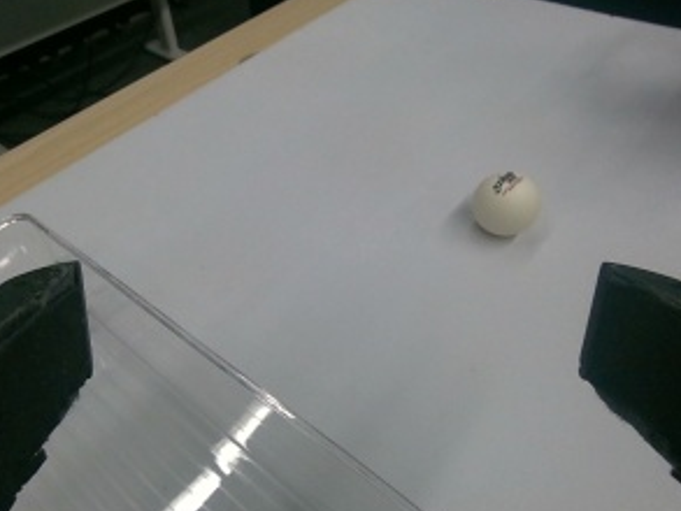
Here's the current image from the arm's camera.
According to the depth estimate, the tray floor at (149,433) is two hundred forty-nine millimetres from the camera.
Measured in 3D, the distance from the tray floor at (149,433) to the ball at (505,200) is two hundred thirty-eight millimetres.
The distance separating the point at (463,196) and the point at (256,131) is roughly one hundred eighty-one millimetres.
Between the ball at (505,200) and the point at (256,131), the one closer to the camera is the ball at (505,200).
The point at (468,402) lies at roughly two hundred sixty-six millimetres from the camera.
